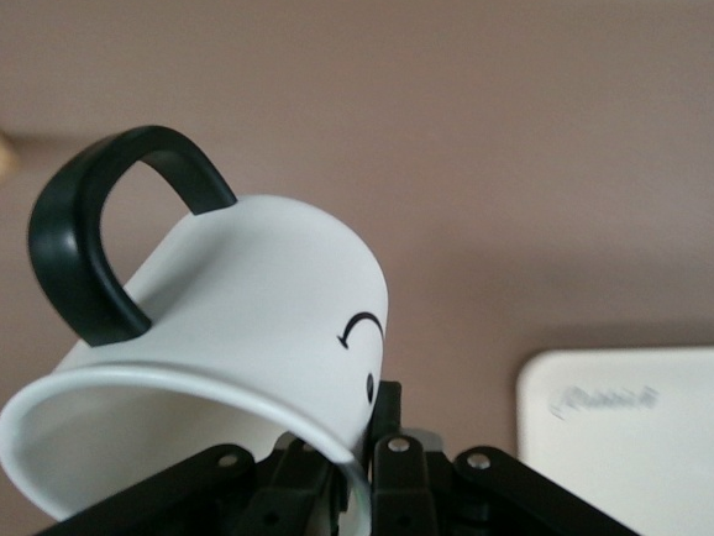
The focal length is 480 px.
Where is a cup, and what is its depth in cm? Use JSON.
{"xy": [242, 337], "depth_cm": 11.1}
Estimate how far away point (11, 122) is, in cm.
44.3
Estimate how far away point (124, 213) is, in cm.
43.9
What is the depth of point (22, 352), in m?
0.45
